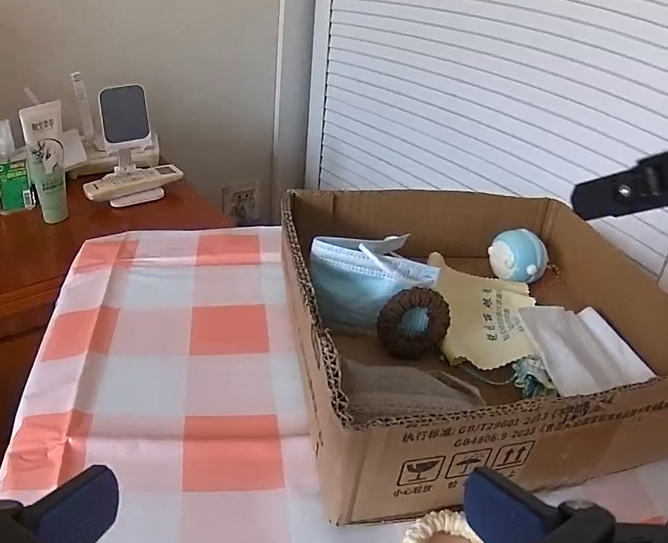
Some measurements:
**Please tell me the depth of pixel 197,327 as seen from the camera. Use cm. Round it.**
From where the picture was taken, pixel 197,327 is about 37 centimetres away.

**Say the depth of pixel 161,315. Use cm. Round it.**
The range from the camera to pixel 161,315 is 38 centimetres.

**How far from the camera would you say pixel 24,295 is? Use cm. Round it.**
Seen from the camera, pixel 24,295 lies at a depth of 49 centimetres.

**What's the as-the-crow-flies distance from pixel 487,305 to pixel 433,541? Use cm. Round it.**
Between pixel 487,305 and pixel 433,541, the distance is 20 centimetres.

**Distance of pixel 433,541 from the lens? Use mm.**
The depth of pixel 433,541 is 236 millimetres.

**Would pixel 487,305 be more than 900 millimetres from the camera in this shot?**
no

